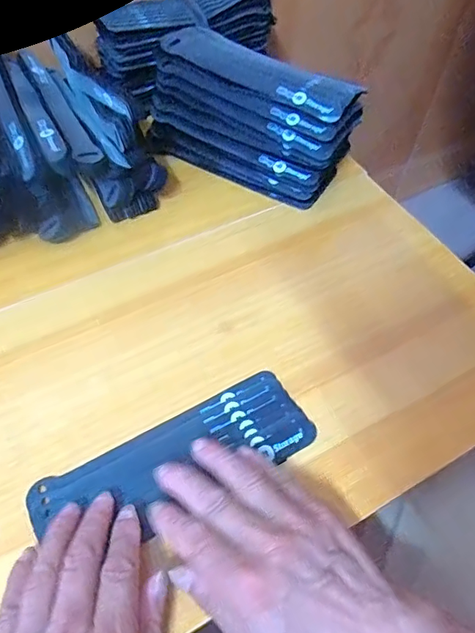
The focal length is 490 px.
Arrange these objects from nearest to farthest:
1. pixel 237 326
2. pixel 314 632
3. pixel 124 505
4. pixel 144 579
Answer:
pixel 314 632
pixel 144 579
pixel 124 505
pixel 237 326

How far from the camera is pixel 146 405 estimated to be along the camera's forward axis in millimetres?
388

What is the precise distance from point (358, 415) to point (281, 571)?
15.5 centimetres

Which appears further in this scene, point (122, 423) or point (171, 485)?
point (122, 423)

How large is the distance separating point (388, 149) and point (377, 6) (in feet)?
1.19

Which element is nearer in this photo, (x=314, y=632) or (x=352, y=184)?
(x=314, y=632)

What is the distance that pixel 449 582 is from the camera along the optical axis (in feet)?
1.15

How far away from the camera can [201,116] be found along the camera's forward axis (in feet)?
1.67

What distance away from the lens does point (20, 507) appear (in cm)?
33.7

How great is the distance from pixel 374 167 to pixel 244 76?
1022mm

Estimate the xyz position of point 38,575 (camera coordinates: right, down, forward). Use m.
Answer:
(-0.113, 0.148, 0.278)

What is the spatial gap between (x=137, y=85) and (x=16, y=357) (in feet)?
1.01

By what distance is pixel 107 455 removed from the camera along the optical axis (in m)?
0.36

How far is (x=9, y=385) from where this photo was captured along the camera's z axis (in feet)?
1.29

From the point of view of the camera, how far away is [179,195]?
21.19 inches

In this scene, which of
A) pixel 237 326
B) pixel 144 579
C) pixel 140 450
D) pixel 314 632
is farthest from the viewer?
pixel 237 326

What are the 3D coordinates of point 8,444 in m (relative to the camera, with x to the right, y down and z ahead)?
(-0.173, 0.097, 0.368)

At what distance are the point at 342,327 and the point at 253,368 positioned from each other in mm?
87

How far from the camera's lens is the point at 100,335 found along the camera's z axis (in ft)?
1.39

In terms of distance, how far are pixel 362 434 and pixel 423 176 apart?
1.13 meters

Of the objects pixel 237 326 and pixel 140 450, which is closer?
pixel 140 450

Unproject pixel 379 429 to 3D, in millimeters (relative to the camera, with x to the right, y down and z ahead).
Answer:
(111, 88, 380)

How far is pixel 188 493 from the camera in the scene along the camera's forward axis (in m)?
0.30
